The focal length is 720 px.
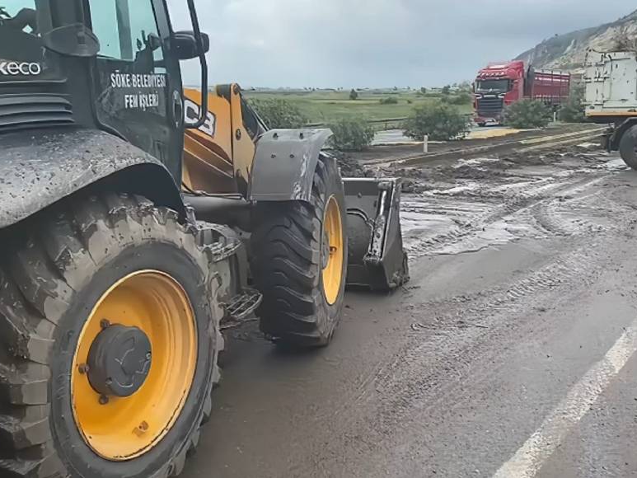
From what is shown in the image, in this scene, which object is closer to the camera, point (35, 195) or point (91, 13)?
point (35, 195)

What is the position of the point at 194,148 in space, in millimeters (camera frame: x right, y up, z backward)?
(-877, 640, -5064)

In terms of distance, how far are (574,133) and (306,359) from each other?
89.1 feet

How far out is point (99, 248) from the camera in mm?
2801

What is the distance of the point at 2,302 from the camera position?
255 cm

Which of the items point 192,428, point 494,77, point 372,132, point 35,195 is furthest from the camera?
point 494,77

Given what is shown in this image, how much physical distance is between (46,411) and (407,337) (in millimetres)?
3592

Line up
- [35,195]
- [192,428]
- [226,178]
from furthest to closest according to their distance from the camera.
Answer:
[226,178]
[192,428]
[35,195]

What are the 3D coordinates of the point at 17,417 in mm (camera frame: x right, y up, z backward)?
(-1062, -630, -2509)

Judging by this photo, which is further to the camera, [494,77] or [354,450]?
[494,77]

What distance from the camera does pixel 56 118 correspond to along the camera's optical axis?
3303mm

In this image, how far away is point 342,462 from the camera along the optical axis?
12.5ft

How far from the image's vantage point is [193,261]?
11.1 feet

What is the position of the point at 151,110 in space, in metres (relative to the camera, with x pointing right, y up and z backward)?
(-0.95, 0.73, -4.04)

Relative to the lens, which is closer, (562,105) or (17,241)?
(17,241)

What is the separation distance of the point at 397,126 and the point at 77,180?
108 feet

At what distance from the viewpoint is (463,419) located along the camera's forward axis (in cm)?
429

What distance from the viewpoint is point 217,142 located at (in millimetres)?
5200

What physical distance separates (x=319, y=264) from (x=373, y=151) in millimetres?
16860

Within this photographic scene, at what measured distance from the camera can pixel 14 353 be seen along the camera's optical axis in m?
2.51

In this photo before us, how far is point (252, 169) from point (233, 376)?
1446 millimetres

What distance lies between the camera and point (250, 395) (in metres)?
4.66

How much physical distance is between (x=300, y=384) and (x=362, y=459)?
1.06 metres
